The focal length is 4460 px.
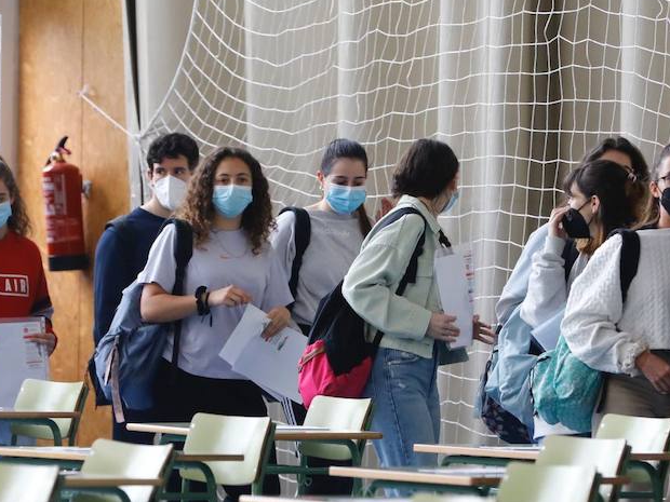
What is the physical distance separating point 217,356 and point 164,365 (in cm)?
27

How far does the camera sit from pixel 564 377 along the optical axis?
15.6 m

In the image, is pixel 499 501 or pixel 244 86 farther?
pixel 244 86

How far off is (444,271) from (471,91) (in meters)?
3.93

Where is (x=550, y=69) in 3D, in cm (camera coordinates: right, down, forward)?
(96, -81, 1999)

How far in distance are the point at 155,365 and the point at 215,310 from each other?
425 millimetres

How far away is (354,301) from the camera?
1627cm

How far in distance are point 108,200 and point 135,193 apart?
2.99ft

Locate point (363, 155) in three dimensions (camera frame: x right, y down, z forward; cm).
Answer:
(11, -38, 1777)

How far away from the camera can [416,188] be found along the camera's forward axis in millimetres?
16433

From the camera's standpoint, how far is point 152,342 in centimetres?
1734

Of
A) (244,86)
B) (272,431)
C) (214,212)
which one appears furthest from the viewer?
(244,86)

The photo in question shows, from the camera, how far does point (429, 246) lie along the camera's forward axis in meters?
16.5

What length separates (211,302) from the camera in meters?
16.9

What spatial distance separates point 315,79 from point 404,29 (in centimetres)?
76

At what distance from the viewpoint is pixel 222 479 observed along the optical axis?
1450cm

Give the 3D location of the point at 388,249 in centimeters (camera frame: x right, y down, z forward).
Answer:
(19, 0, 1621)

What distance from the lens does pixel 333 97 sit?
21.4m

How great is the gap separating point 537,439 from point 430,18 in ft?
16.0

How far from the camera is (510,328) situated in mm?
17166

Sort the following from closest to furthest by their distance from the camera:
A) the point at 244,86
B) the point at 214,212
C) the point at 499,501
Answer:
the point at 499,501 < the point at 214,212 < the point at 244,86

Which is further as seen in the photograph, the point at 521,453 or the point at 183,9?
the point at 183,9

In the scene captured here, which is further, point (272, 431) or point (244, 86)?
point (244, 86)
